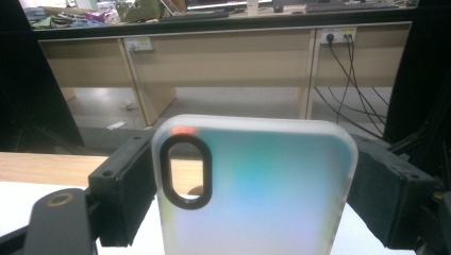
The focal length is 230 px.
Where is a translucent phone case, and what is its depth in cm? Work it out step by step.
Location: (266, 186)
Endpoints: (156, 184), (350, 184)
Size in pixels = 350 - 156 = 194 px
Physical size: about 6.9 cm
Depth = focal length * physical size / size in pixels = 230 * 6.9 / 194 = 8.2 cm
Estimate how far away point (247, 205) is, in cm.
8.5
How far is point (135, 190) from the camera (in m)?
0.078
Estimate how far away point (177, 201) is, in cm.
8.6
